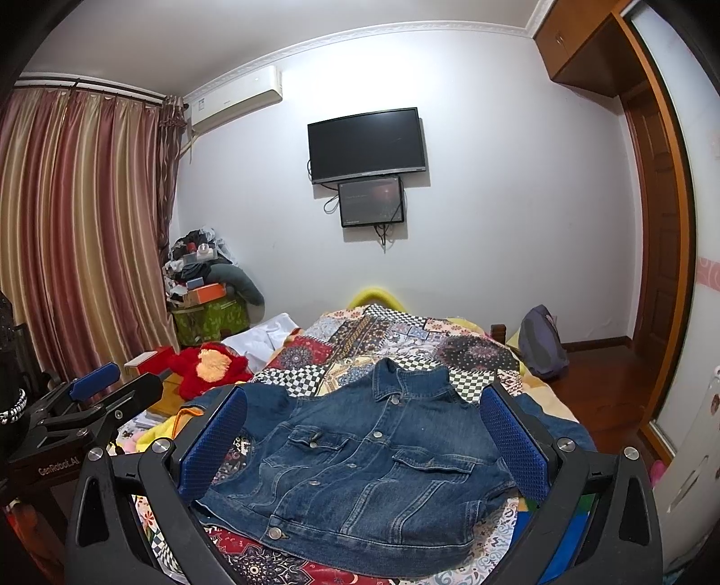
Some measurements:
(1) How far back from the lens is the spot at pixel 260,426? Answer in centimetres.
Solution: That's 56.1 cm.
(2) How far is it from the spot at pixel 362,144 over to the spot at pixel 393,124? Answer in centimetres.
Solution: About 24.6 cm.
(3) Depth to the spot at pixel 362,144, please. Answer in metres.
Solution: Looks like 1.567 m.
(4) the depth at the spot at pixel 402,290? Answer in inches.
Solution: 72.4 in or so.
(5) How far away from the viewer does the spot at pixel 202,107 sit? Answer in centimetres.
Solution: About 159.5 cm from the camera.
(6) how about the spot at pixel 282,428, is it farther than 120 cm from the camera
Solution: no
